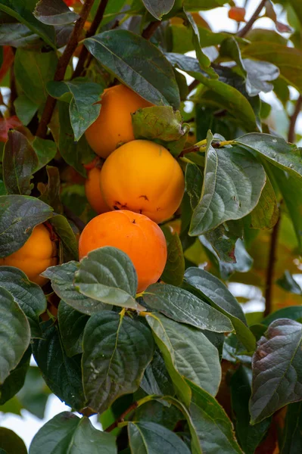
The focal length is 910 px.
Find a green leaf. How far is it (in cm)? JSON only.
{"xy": [227, 188], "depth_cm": 73.5}
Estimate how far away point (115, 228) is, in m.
0.737
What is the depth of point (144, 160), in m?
0.771
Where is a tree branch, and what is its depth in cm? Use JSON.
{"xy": [122, 417], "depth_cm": 73.9}
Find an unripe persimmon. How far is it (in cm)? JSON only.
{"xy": [129, 242], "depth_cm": 73.2}
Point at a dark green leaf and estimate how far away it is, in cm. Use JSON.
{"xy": [113, 357], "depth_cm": 68.7}
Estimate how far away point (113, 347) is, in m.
0.689
